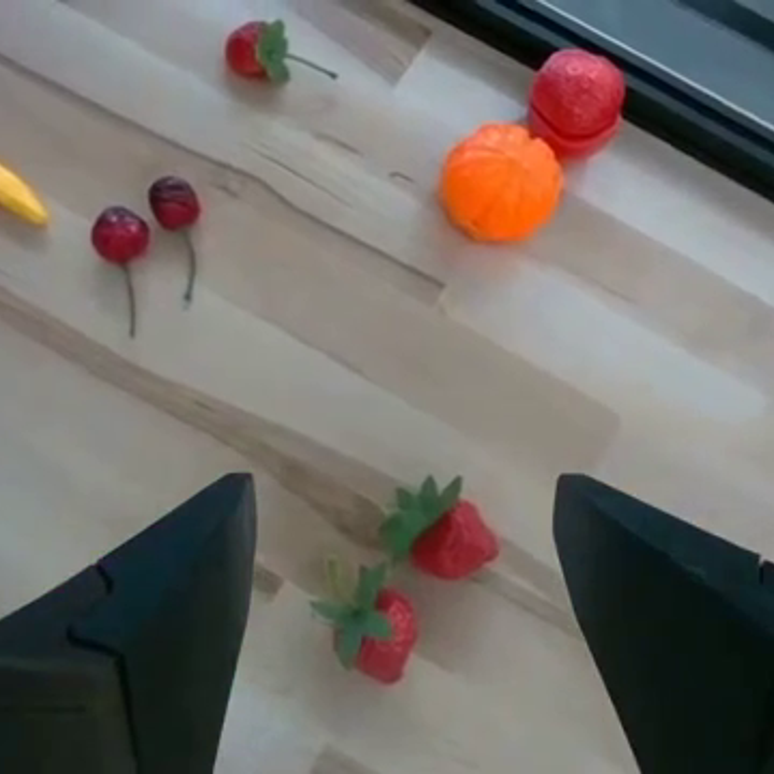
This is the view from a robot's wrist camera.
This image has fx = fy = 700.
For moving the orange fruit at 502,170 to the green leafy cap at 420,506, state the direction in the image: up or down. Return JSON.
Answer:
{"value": "down"}
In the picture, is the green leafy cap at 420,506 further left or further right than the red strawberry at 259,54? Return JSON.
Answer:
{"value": "right"}
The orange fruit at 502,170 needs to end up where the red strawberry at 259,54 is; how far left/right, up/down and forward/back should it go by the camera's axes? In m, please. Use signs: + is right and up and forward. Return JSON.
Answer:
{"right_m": -0.105, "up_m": 0.060, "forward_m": 0.022}
